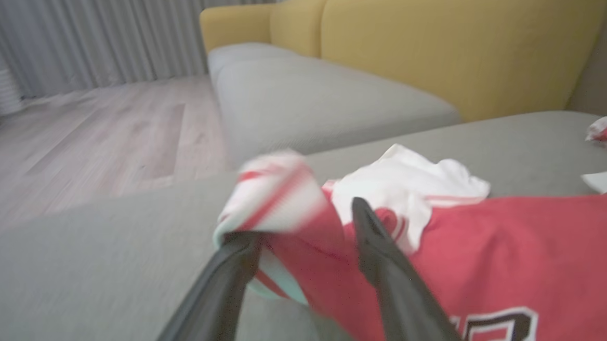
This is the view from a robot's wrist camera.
Measured from the camera, the spot at pixel (x=318, y=3) is 144.1cm away.
The camera sees the spot at pixel (x=410, y=62) at a depth of 83.1cm.
The spot at pixel (x=178, y=104) and the spot at pixel (x=48, y=87) differ in depth, and the closer of them is the spot at pixel (x=178, y=104).
Of the spot at pixel (x=537, y=81) and the spot at pixel (x=352, y=49), the camera is closer to the spot at pixel (x=537, y=81).
The depth of the spot at pixel (x=454, y=270) is 14.6cm.
The Euclidean distance from the spot at pixel (x=410, y=62) to the spot at pixel (x=318, y=3) measures 87.7cm.
Between the spot at pixel (x=178, y=104) and the spot at pixel (x=454, y=270), the distance is 229.6cm.
